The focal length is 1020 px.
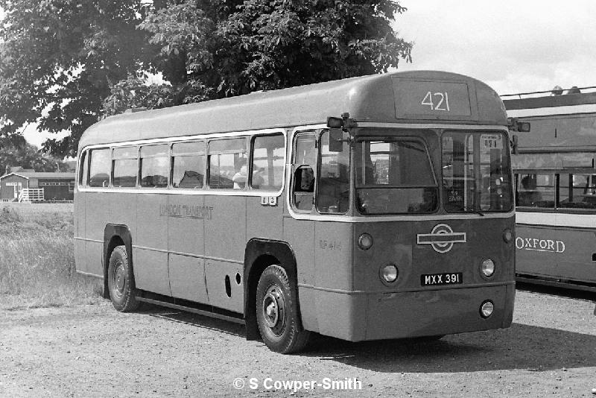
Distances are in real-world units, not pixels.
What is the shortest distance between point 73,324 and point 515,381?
642 centimetres

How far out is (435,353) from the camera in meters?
10.9

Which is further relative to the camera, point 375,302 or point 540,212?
point 540,212

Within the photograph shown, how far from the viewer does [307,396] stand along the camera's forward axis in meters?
8.65

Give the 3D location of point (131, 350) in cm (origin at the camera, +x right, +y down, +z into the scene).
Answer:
(-184, 168, 1126)

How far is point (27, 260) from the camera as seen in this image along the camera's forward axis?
62.5 ft

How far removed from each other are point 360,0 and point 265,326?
15.4 m

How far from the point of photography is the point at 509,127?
11148 millimetres

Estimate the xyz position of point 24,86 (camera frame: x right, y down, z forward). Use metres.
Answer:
(-7.67, -3.15, 28.61)

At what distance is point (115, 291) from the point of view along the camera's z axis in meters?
15.4

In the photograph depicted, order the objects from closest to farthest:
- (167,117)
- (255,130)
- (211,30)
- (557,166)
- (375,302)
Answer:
(375,302) < (255,130) < (167,117) < (557,166) < (211,30)

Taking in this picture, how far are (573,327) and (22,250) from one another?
11362 mm

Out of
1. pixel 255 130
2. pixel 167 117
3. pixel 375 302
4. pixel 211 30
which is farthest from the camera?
pixel 211 30

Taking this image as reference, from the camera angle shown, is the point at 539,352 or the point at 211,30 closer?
the point at 539,352

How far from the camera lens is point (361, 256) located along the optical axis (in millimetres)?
9930

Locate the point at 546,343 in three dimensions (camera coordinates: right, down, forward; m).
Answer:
(2.82, 1.64, 11.55)

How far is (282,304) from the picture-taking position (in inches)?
433

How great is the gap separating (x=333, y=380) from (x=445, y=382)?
1021mm

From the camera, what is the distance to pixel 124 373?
9.81 meters

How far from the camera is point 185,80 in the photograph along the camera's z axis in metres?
25.2

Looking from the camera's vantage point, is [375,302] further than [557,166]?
No

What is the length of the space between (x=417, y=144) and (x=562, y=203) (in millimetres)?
7014

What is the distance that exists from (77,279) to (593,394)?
10.8 meters
